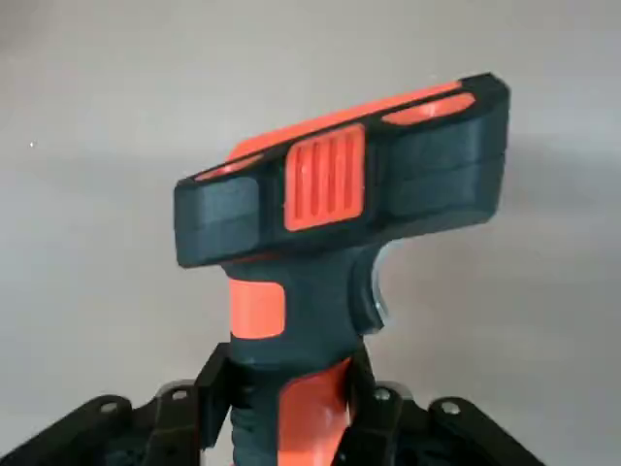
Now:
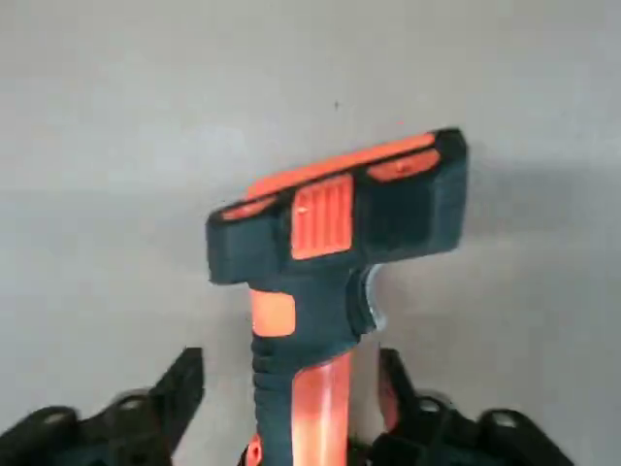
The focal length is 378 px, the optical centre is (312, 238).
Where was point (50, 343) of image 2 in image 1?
[82, 324]
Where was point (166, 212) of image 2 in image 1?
[154, 250]
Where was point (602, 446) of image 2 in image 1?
hidden
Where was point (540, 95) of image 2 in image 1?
hidden
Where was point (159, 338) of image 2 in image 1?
[148, 328]
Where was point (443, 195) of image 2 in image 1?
moved
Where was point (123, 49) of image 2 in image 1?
[132, 150]
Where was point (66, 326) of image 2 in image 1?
[92, 314]
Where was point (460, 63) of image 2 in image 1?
hidden
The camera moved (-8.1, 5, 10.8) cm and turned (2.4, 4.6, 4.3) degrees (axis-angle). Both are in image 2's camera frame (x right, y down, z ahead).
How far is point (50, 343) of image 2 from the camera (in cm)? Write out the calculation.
Same point in image 1: (82, 324)
Lens distortion: small
Without the rotation = (82, 324) rotated by (-2.4, -4.6, -4.3) degrees = (43, 365)
Parallax in y = 365 − 343 = 22 px
Pixels from centre = 365 − 238 = 127 px
Depth = (focal length × move down − pixels from centre × move ahead) ÷ parallax = (378 × 5 − 127 × 10.8) ÷ 22 = (1890 − 1371.6) ÷ 22 = 518.4 ÷ 22 = 23.6 cm
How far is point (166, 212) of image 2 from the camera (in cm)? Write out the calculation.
Same point in image 1: (154, 250)
Lens distortion: small
Without the rotation = (154, 250) rotated by (-2.4, -4.6, -4.3) degrees = (119, 280)
Parallax in y = 280 − 212 = 68 px
Pixels from centre = 280 − 238 = 42 px
Depth = (focal length × move down − pixels from centre × move ahead) ÷ parallax = (378 × 5 − 42 × 10.8) ÷ 68 = (1890 − 453.6) ÷ 68 = 1436.4 ÷ 68 = 21.1 cm
